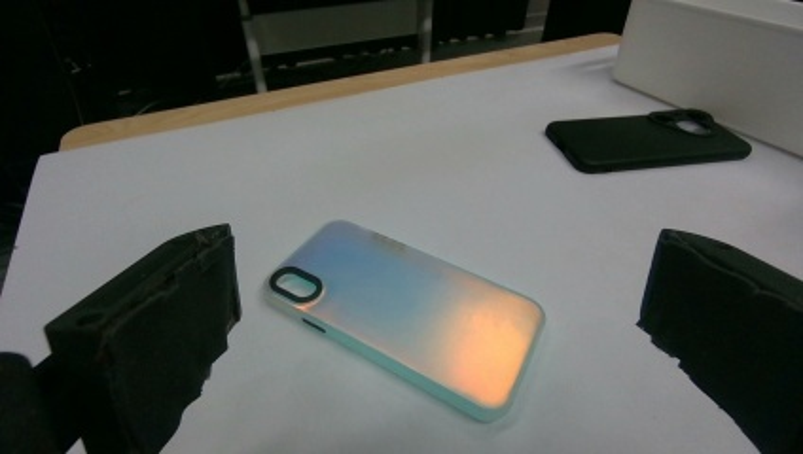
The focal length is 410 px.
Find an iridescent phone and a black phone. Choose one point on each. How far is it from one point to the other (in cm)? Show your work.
Iridescent phone: at (427, 318), depth ≈ 22.0 cm
Black phone: at (671, 137), depth ≈ 36.4 cm
Difference in the image plane ≈ 26.1 cm
Depth difference = 36.4 - 22.0 = 14.4 cm
Total distance = √(difference in the image plane² + depth difference²) = √(26.1² + 14.4²) = 29.8 cm
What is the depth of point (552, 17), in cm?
148.6
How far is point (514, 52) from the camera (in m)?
0.613
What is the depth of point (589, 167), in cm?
33.2
